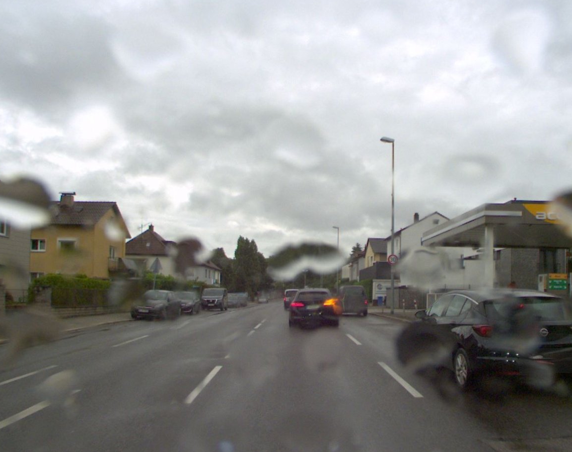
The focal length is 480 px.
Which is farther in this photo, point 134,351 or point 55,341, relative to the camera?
point 55,341

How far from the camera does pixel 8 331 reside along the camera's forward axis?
1521 cm

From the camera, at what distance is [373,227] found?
28391 mm

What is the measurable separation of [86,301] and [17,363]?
16.2 m

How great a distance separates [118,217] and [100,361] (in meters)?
39.1

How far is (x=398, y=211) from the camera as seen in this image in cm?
2806

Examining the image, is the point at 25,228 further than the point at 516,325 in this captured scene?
Yes

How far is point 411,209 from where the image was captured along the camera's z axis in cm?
2771

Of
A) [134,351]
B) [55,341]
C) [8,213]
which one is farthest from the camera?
[8,213]

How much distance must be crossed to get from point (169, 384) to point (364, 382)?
301cm

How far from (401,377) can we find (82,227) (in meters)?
38.3

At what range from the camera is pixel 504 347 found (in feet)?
19.4

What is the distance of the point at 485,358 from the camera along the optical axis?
589 cm

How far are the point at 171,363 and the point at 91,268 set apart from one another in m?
33.9

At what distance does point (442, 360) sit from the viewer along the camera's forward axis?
25.2 ft

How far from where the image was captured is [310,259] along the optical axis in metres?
17.3

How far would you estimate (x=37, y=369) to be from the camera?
29.1 feet

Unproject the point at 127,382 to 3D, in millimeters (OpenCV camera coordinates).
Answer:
(-2550, 2479, 7508)

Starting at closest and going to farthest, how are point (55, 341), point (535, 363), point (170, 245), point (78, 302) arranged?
1. point (535, 363)
2. point (55, 341)
3. point (78, 302)
4. point (170, 245)

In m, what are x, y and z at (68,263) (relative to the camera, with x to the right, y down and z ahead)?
(-18.18, 3.23, 40.23)

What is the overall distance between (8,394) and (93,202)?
40632 mm

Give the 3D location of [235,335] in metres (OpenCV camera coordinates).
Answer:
(-1.57, 3.39, 14.69)

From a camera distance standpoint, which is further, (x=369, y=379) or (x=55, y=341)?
(x=55, y=341)
